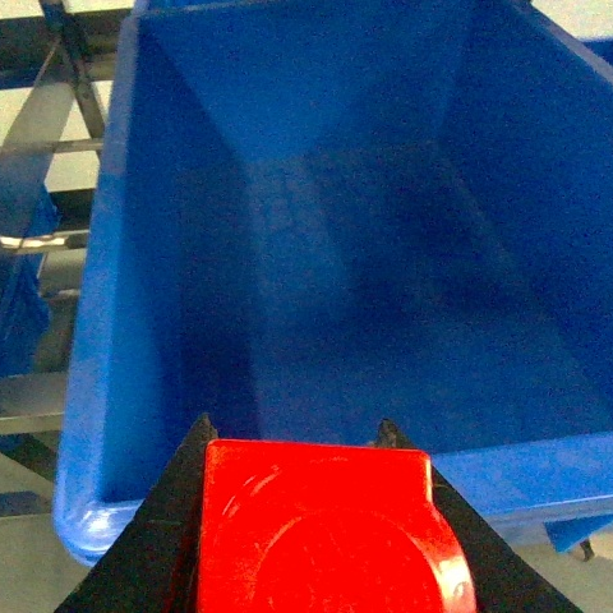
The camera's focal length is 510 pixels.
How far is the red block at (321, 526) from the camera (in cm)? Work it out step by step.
Physical size ≈ 3.1 cm
Edges: (201, 526), (448, 526)
Size in pixels = 448 - 201 = 247 px
Distance = focal length · physical size / size in pixels = 510 · 3.1 / 247 = 6.4 cm
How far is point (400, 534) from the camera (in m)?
0.060
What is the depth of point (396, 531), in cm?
6.0
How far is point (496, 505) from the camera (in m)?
0.170
